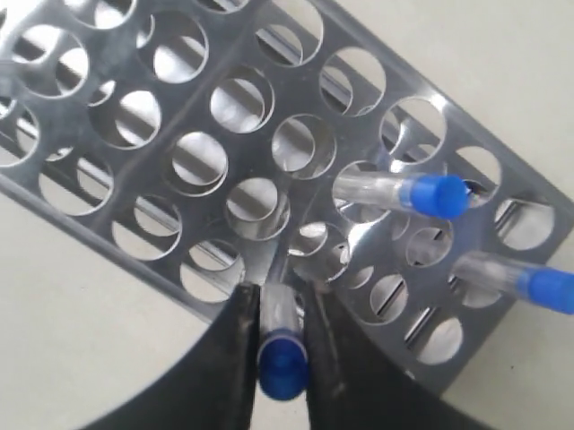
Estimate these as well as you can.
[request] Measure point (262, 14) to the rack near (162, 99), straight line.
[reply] 4.3 cm
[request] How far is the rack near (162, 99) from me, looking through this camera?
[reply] 14.6 cm
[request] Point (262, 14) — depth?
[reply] 14.3 cm
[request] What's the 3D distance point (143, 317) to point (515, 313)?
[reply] 21.0 cm
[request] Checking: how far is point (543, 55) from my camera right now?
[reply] 23.9 cm
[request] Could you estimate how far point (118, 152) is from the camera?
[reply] 14.6 cm
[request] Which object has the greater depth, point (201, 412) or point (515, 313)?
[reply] Point (515, 313)
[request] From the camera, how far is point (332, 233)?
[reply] 15.8 cm
